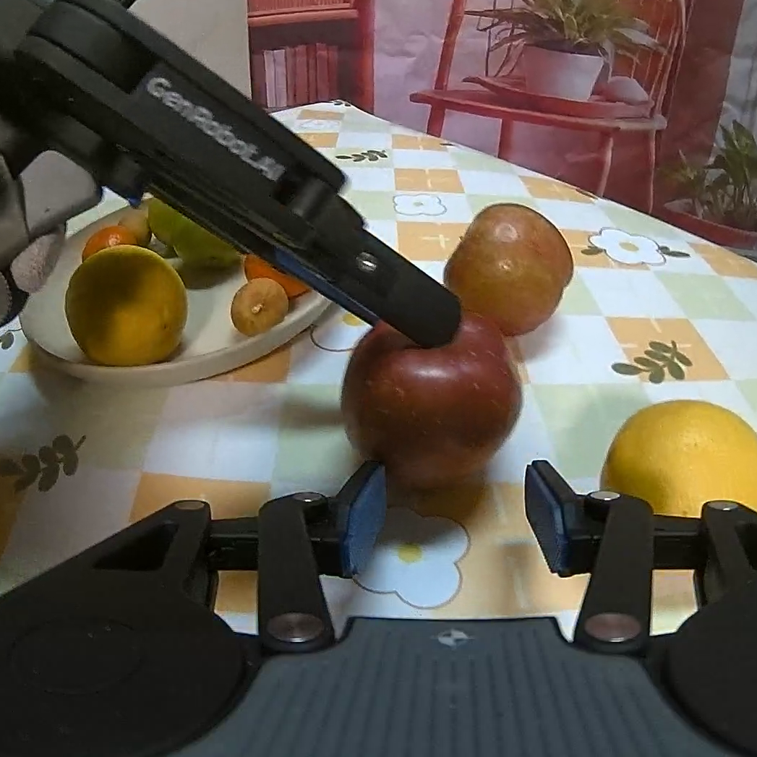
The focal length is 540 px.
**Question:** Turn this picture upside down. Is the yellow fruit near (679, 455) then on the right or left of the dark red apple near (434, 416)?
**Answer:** left

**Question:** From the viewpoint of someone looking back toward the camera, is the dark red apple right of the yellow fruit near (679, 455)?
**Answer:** yes

